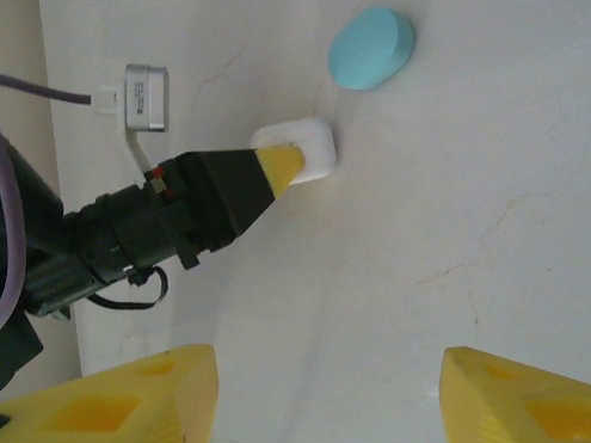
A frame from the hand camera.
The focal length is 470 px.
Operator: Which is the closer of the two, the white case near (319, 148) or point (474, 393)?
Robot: Looks like point (474, 393).
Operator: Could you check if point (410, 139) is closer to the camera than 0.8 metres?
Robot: yes
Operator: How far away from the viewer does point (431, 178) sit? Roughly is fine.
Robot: 0.29 metres from the camera.
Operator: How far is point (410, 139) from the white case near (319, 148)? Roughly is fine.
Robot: Roughly 0.07 metres in a straight line.
